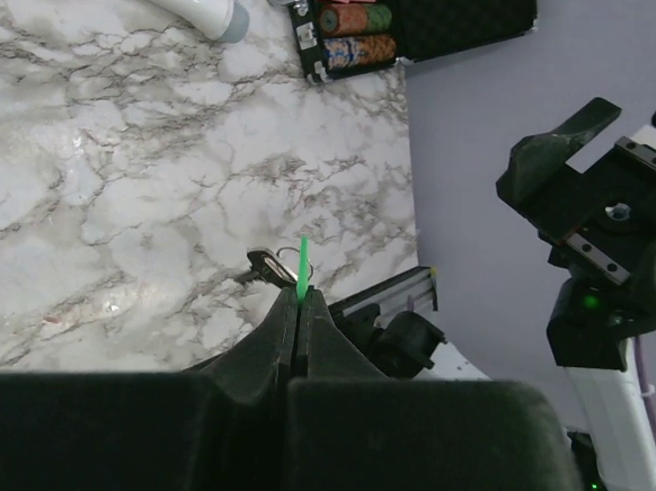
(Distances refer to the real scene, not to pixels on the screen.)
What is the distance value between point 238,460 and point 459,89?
832 millimetres

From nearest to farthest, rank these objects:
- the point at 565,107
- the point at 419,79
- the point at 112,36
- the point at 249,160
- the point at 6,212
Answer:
the point at 6,212 < the point at 112,36 < the point at 249,160 < the point at 565,107 < the point at 419,79

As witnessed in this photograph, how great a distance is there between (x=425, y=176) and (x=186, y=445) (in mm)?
860

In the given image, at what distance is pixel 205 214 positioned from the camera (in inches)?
18.92

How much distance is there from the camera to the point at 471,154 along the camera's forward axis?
797 mm

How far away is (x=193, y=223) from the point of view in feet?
1.536

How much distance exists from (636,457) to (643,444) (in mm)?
19

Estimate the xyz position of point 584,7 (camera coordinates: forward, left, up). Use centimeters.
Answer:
(65.1, -38.1, 35.5)

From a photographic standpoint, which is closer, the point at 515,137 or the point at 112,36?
the point at 112,36

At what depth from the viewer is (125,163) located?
0.409 m

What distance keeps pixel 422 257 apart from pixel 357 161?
28.2 cm

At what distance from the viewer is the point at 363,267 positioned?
718 mm

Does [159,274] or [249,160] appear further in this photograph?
[249,160]

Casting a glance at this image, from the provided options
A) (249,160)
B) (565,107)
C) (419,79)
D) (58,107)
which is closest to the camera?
(58,107)

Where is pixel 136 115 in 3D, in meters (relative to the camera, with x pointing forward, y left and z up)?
(0.417, 0.183, 0.125)

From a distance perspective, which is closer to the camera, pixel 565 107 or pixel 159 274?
pixel 159 274

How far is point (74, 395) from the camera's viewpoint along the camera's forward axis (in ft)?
0.106

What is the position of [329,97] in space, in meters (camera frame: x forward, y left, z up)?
(0.638, -0.002, 0.215)

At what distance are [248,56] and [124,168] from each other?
21.1cm

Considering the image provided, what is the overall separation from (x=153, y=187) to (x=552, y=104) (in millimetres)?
619

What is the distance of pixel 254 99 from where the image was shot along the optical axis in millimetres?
529

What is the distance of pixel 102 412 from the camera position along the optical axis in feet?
0.103

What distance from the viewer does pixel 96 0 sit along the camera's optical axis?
0.384 metres
